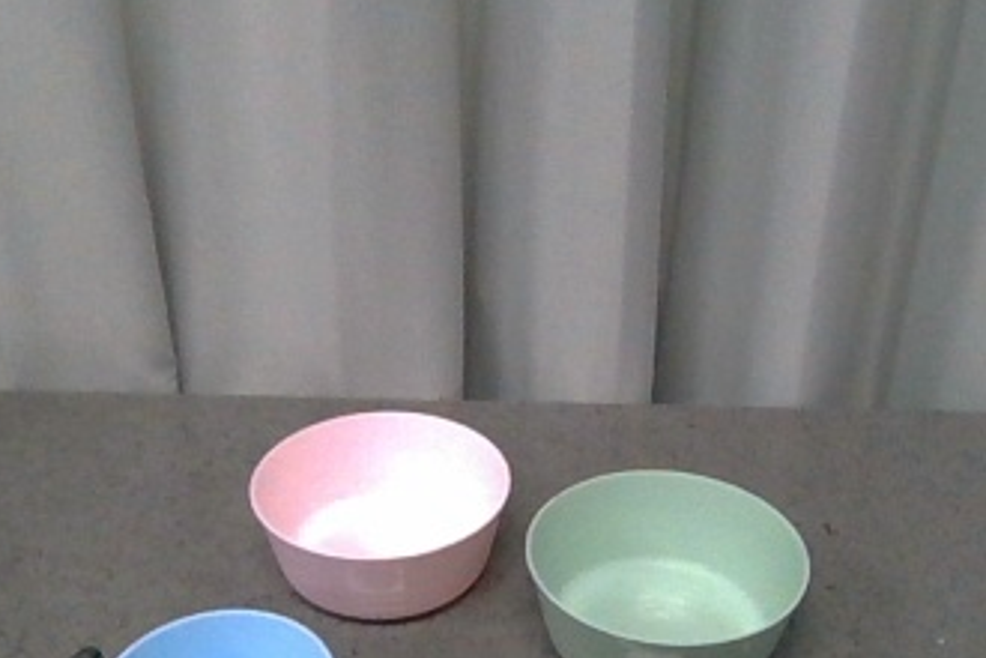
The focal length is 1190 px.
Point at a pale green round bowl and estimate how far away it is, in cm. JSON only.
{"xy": [667, 572], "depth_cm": 55.4}
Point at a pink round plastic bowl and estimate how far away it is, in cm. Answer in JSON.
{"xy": [374, 503], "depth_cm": 60.3}
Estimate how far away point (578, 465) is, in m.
0.649
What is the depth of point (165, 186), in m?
0.661
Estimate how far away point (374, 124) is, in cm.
61.6
